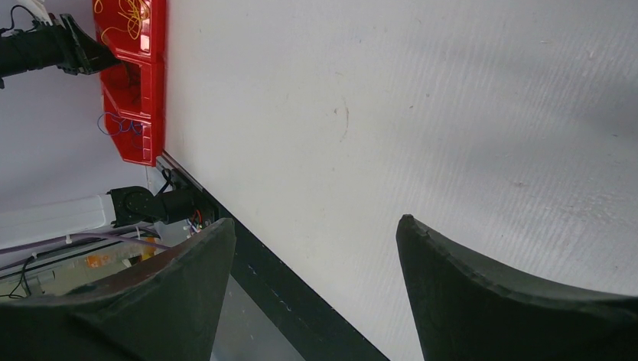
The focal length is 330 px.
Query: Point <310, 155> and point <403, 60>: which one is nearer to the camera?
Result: Point <403, 60>.
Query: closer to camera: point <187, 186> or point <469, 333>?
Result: Point <469, 333>.
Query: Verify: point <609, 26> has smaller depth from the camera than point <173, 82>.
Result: Yes.
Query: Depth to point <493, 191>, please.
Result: About 235 mm.
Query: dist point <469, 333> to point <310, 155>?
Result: About 303 mm.
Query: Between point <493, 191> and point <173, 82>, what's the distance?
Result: About 584 mm.
